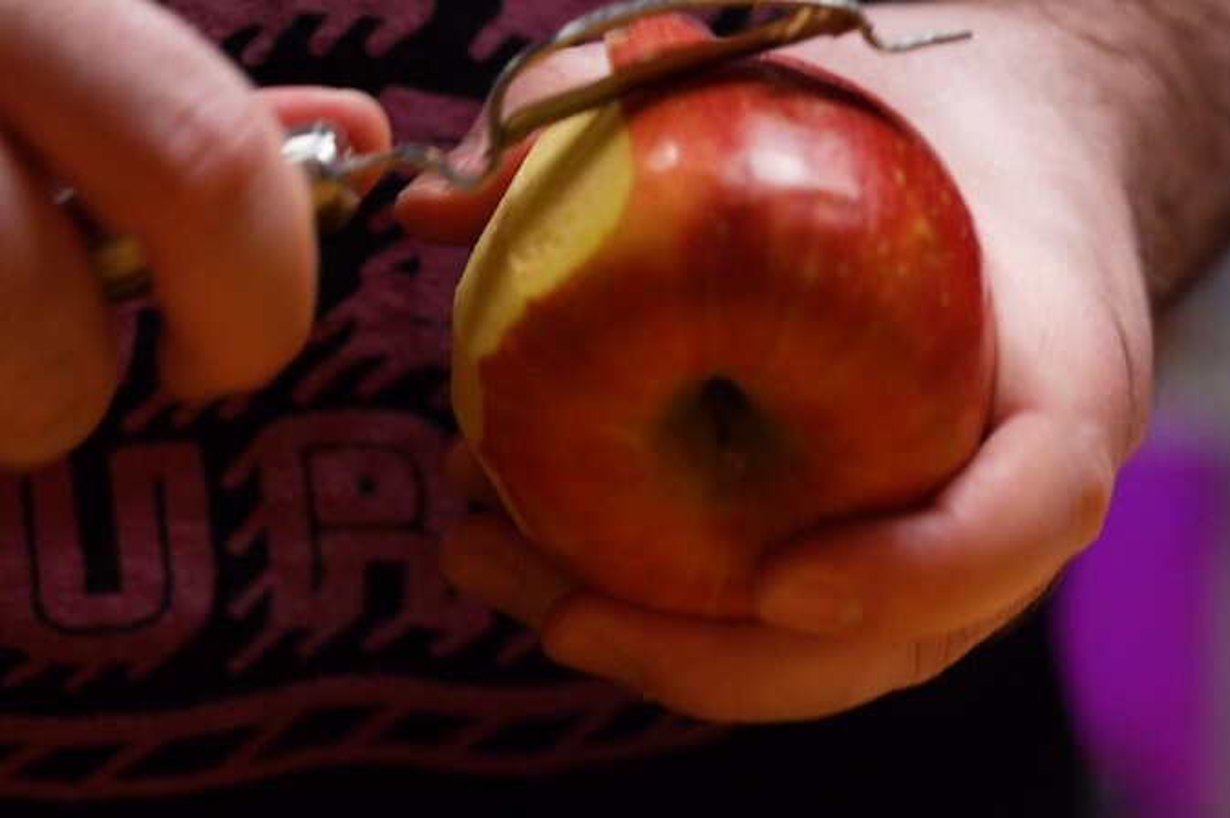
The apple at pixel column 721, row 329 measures 78 millimeters across.
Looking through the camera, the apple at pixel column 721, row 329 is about 340 millimeters away.
